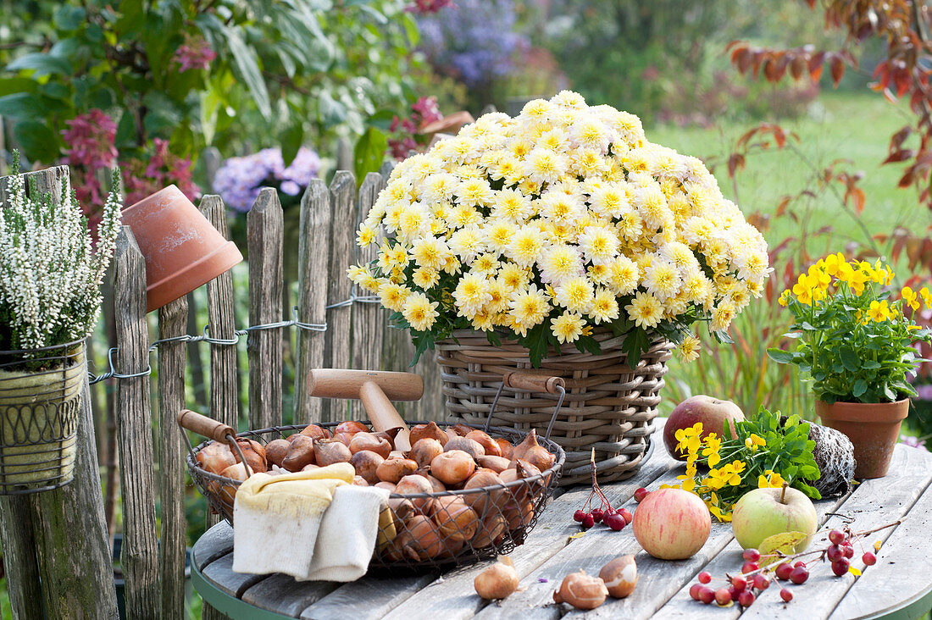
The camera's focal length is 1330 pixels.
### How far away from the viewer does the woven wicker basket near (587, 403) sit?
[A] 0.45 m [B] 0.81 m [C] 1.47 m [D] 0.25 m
C

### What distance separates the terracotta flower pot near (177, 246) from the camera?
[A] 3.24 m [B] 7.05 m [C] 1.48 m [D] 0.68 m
C

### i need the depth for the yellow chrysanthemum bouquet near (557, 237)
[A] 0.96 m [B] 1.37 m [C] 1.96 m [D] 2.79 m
B

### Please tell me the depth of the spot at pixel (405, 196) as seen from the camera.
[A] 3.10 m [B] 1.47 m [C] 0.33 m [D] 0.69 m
B

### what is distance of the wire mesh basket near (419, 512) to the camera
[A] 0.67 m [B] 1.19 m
B

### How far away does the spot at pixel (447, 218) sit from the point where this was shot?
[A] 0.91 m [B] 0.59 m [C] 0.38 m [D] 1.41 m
D

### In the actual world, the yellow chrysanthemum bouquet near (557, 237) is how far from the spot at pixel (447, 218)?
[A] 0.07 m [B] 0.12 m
B

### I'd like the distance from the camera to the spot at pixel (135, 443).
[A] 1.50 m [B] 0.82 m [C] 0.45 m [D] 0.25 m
A

